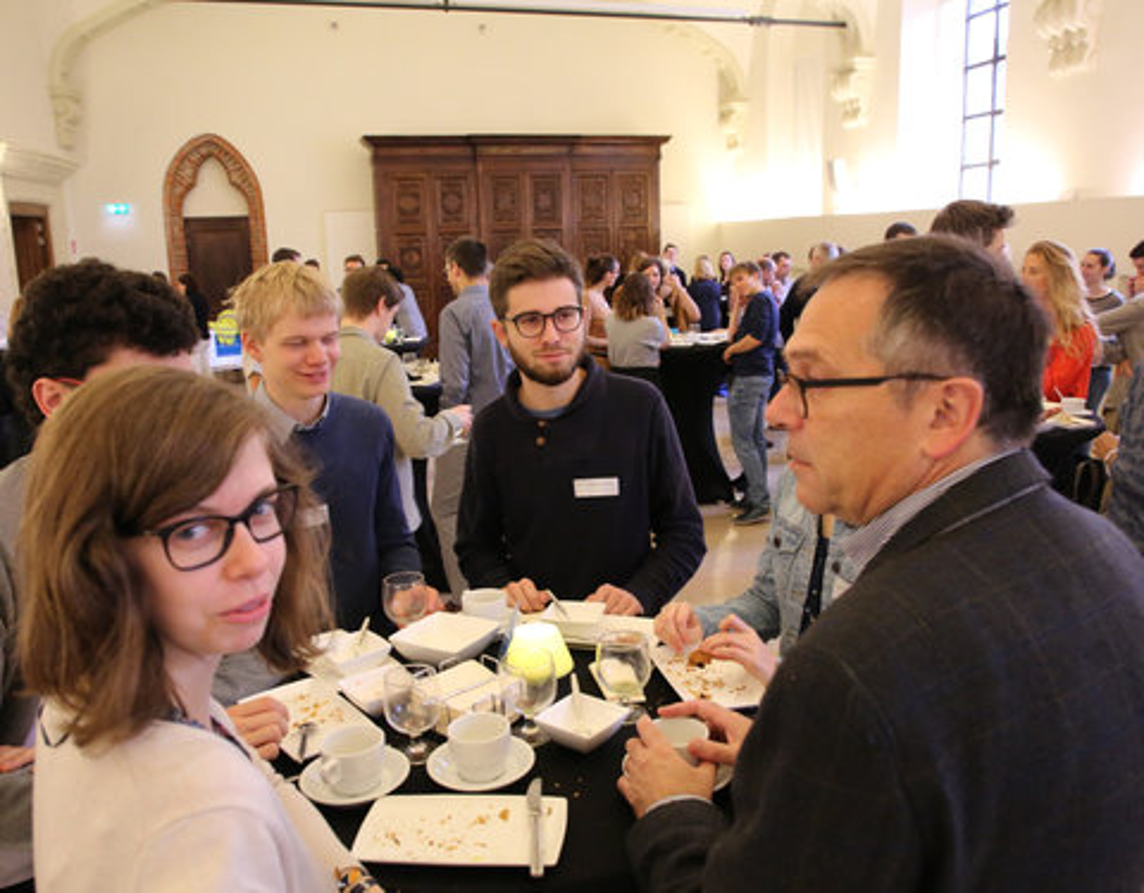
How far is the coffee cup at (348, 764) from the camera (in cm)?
135.7
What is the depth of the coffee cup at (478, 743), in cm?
137.8
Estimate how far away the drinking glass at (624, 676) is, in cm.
161.9
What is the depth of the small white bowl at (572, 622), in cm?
192.5
